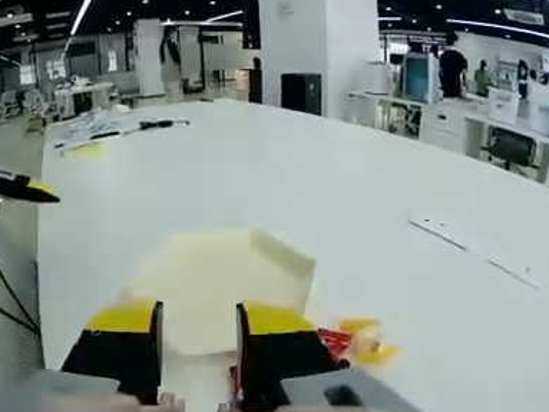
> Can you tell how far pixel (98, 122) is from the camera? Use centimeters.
About 106.3 cm.
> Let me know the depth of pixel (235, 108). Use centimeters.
Close to 157.2 cm.
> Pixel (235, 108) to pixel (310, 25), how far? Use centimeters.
Around 179.7 cm, point to point.
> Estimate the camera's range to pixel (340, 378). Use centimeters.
The depth is 7.5 cm.
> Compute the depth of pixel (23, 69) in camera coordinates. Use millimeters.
Roughly 4242 mm from the viewpoint.
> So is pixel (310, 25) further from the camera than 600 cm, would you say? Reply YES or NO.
NO
